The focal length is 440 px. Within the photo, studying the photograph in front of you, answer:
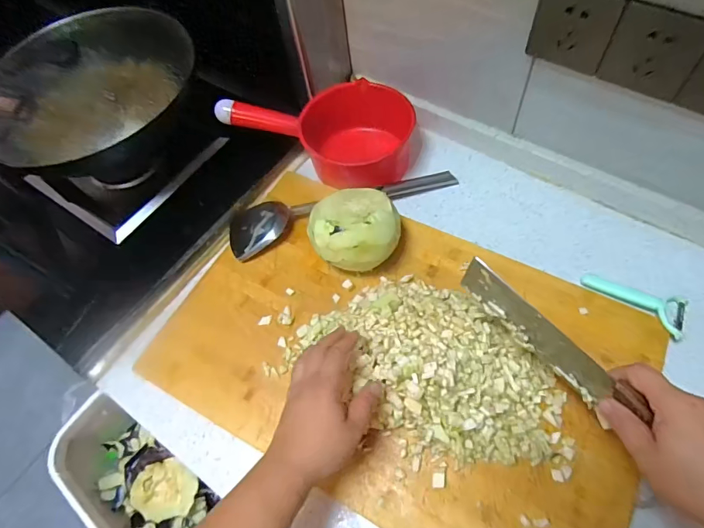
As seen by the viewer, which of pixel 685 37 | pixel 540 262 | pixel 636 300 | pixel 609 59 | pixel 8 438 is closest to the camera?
pixel 685 37

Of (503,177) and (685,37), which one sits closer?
(685,37)

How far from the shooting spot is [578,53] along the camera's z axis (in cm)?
49.1

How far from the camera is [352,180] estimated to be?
2.124ft

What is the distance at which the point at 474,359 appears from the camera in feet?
1.563

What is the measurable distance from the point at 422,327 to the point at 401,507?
185mm

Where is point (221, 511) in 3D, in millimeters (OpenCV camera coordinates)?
(-99, 188, 343)

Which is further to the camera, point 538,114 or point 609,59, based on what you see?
point 538,114

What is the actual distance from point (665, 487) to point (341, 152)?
542 millimetres

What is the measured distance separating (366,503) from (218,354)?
24.5 centimetres

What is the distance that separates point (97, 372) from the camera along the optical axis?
0.578m

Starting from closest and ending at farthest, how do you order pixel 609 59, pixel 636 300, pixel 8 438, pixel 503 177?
pixel 609 59 < pixel 636 300 < pixel 503 177 < pixel 8 438

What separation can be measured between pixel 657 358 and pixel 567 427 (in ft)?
0.470

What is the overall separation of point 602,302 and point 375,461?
34.2 centimetres

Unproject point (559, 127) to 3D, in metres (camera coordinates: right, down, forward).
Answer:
(0.284, -0.187, 0.583)

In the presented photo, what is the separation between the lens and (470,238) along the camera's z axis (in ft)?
2.049

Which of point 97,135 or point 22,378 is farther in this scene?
point 22,378

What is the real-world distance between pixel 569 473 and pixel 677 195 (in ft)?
1.254

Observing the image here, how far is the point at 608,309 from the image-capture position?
1.773 feet

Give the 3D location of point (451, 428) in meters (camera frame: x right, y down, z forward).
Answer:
(0.106, 0.176, 0.470)

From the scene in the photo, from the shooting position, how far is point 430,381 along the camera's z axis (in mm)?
455

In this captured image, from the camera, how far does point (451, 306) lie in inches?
20.48

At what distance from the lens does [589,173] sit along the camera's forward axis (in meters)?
0.601
